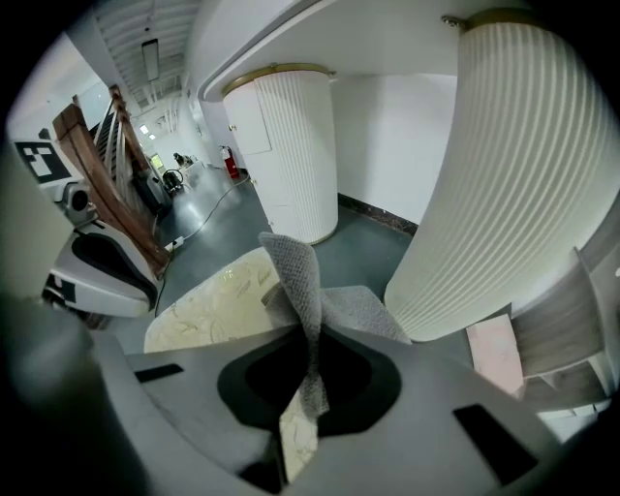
How far is the spot at (330,163) from where the picture was taken? Use a full sentence.
The camera depth at the spot at (330,163) is 54.8 centimeters.
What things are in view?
There is grey fabric, a cream patterned item, two white ribbed columns, a red fire extinguisher, a cable, a wooden frame, a grey shelf unit and another gripper with black-and-white markers.
The spot at (185,186) and the spot at (232,204): which one is nearer to the camera? Use a full sentence.
Between the spot at (185,186) and the spot at (232,204), the one more in the foreground is the spot at (232,204).
nearer the camera? the point at pixel (209,304) or the cloth at pixel (296,275)
Use a full sentence.
In the depth comparison of the point at pixel (209,304) and the cloth at pixel (296,275), the closer one is the cloth.
Check which of the spot at (199,144) and the spot at (206,247) is farther from the camera. Use a full sentence.
Of the spot at (199,144) and the spot at (206,247), the more distant from the viewpoint is the spot at (199,144).
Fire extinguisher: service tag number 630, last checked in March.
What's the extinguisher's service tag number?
630
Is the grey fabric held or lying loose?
It is held, pinched upright in the gripper.
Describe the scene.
A gripper holds a piece of grey textured fabric near a cream patterned surface. Two white ribbed, rounded columns or cabinets stand behind it on a grey floor. A long corridor with a red fire extinguisher stretches away on the left.
